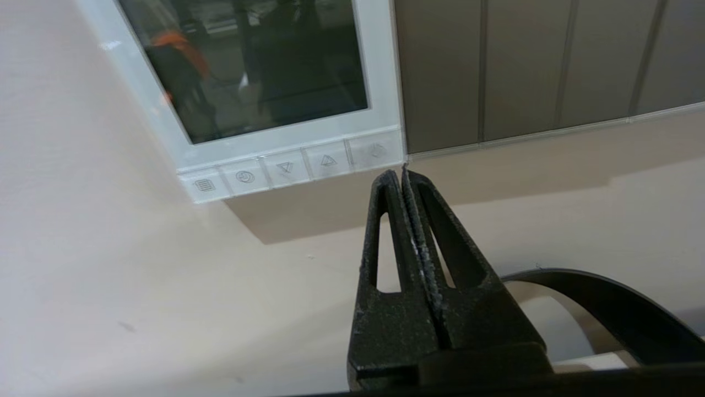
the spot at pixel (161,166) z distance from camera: 0.143m.
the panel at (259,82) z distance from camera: 0.112m.
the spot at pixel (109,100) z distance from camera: 0.125m.
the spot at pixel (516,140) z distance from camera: 0.135m.
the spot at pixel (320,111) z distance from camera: 0.120m.
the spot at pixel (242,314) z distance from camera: 0.211m.
